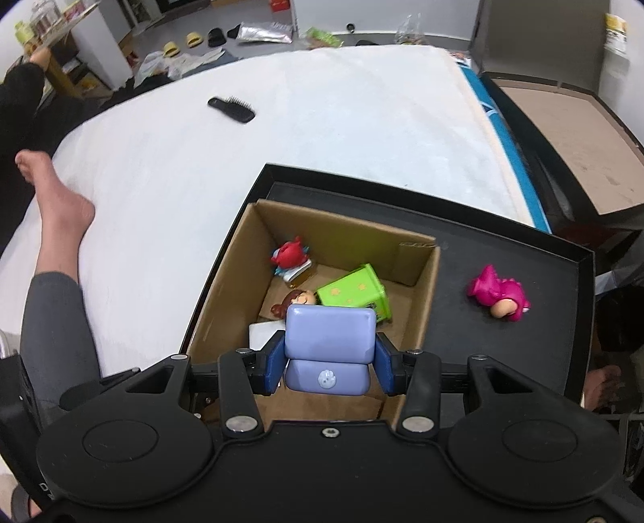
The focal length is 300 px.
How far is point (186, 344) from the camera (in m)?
0.27
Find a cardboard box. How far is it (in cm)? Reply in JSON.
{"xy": [244, 289], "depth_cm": 26.1}
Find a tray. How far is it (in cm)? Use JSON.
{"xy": [548, 345], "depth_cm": 26.5}
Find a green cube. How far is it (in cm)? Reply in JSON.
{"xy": [358, 289], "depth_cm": 24.8}
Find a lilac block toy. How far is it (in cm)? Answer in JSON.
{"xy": [341, 334], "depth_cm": 12.1}
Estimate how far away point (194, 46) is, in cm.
140.3
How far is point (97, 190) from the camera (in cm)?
42.3
